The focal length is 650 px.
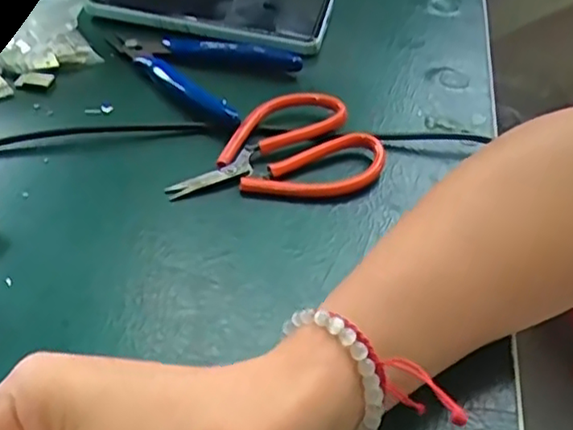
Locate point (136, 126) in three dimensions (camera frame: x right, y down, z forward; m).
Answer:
(-0.086, -0.051, 0.372)

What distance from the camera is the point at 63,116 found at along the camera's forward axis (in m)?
0.372

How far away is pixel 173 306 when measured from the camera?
275 mm

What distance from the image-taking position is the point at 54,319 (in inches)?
10.63

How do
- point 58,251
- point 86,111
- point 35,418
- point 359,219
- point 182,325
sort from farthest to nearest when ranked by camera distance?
point 86,111, point 359,219, point 58,251, point 182,325, point 35,418

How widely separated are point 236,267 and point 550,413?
96.1 cm

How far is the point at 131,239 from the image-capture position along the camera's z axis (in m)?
0.303

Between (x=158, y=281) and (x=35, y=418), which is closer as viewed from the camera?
(x=35, y=418)

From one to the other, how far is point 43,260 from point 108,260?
3.0cm

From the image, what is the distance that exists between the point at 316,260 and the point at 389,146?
10.0cm

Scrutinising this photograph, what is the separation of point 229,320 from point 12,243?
11.3 centimetres

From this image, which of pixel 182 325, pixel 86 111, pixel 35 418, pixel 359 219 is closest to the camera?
pixel 35 418

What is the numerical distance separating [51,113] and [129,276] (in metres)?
0.139

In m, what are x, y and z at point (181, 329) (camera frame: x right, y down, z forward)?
(-0.043, 0.048, 0.268)

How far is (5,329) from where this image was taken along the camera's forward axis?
267 mm

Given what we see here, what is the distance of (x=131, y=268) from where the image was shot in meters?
0.290

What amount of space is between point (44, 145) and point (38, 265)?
8.8 cm

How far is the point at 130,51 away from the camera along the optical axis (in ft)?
1.366

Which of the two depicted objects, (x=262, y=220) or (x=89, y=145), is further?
(x=89, y=145)

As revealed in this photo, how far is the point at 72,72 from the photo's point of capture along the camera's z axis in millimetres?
404

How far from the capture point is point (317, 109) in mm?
381

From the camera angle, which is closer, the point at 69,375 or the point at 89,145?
the point at 69,375

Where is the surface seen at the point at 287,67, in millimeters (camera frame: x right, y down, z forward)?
(1, -95, 414)
